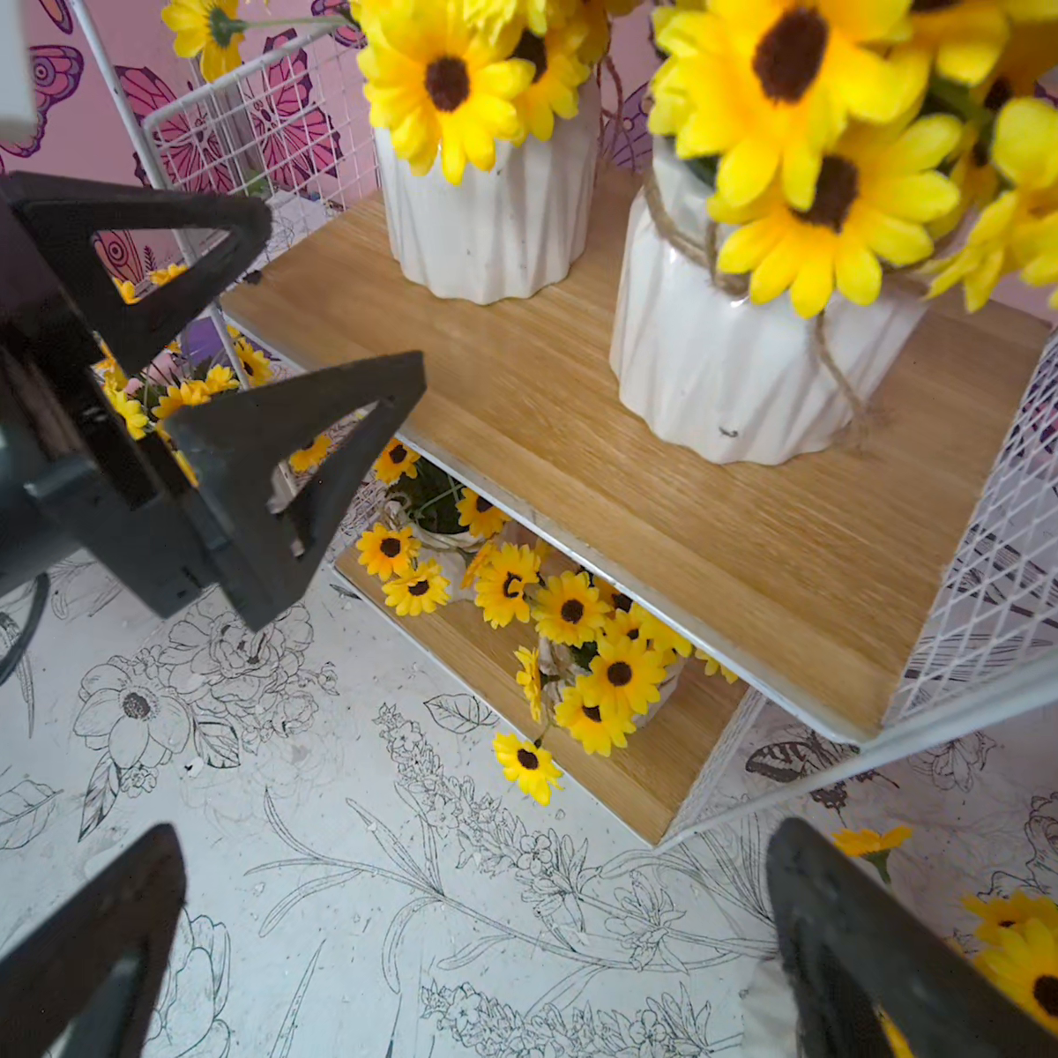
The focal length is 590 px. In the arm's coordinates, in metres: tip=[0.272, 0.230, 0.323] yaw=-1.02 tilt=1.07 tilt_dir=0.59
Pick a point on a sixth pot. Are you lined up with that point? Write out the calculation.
Sixth pot: pixel (1046, 963)
Where the gripper would land if lowered vertically: (514, 932)
Error right in the image ≈ 0.188 m
Error up in the image ≈ -0.012 m
Image right, in the arm's axes = (cos(yaw), sin(yaw)) = (cos(-1.02), sin(-1.02)) = (0.523, -0.852)
Image up, in the arm's axes = (-sin(yaw), cos(yaw)) = (0.852, 0.523)
Move = error right × image right + error up × image up = 0.188 × (0.523, -0.852) + (-0.012) × (0.852, 0.523) = (0.088, -0.166) m
New position = tip + move = (0.272, 0.230) + (0.088, -0.166) = (0.360, 0.064) m
Distance to move = √(0.088² + (-0.166)²) = 0.188 m
Lined up (within 0.02 m)? 0.188 ≥ 0.02, so no
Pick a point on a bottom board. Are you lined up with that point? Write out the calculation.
Bottom board: pixel (640, 778)
Where the gripper would land if lowered vertically: (514, 932)
Error right in the image ≈ 0.083 m
Error up in the image ≈ 0.077 m
Image right, in the arm's axes = (cos(yaw), sin(yaw)) = (cos(-1.02), sin(-1.02)) = (0.523, -0.852)
Image up, in the arm's axes = (-sin(yaw), cos(yaw)) = (0.852, 0.523)
Move = error right × image right + error up × image up = 0.083 × (0.523, -0.852) + 0.077 × (0.852, 0.523) = (0.109, -0.030) m
New position = tip + move = (0.272, 0.230) + (0.109, -0.030) = (0.381, 0.200) m
Distance to move = √(0.109² + (-0.030)²) = 0.113 m
Lined up (within 0.02 m)? 0.113 ≥ 0.02, so no
